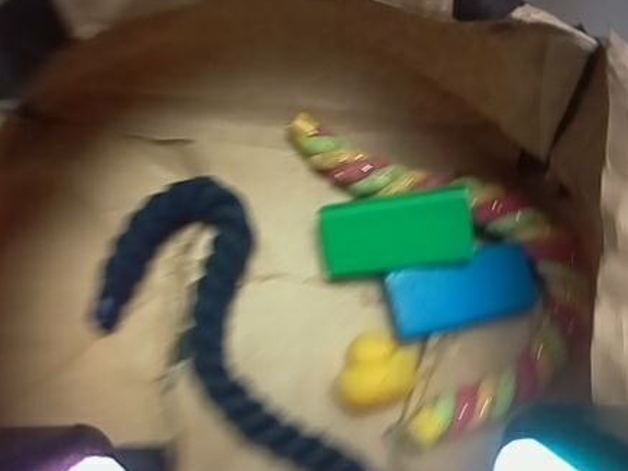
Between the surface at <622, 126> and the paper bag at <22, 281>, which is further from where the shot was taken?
The paper bag at <22, 281>.
